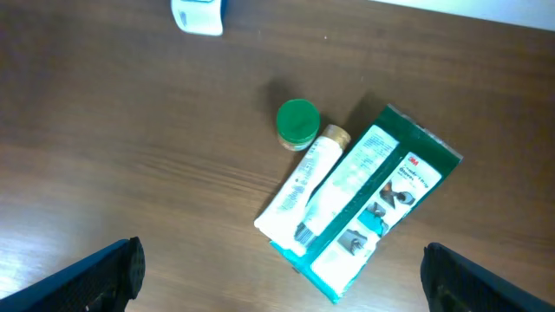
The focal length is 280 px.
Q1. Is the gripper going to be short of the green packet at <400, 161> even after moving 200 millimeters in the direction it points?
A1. Yes

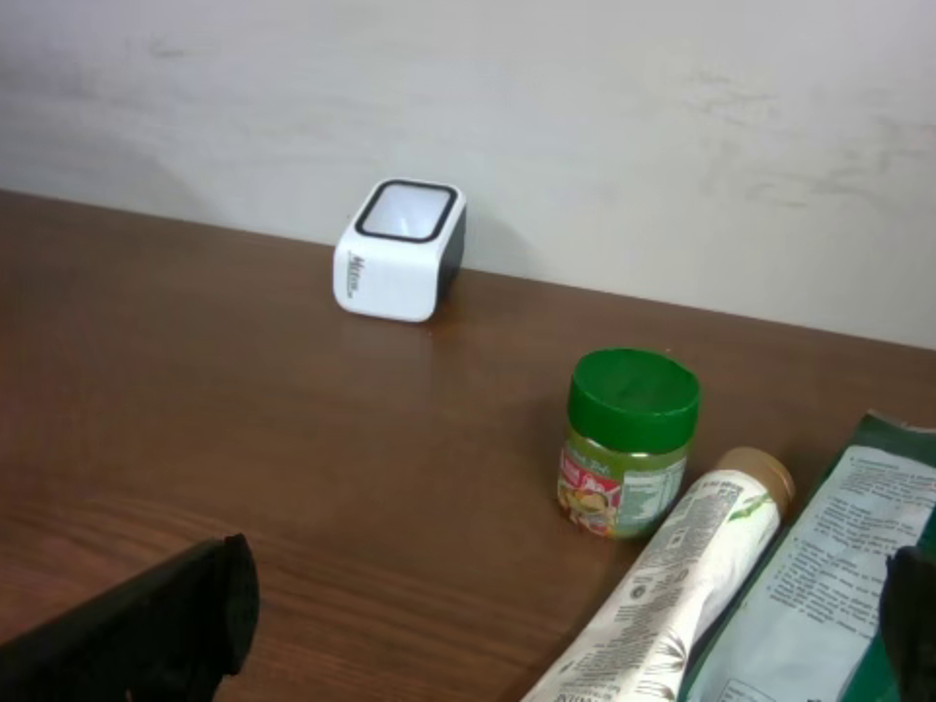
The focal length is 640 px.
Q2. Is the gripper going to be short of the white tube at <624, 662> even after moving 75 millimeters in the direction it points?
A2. Yes

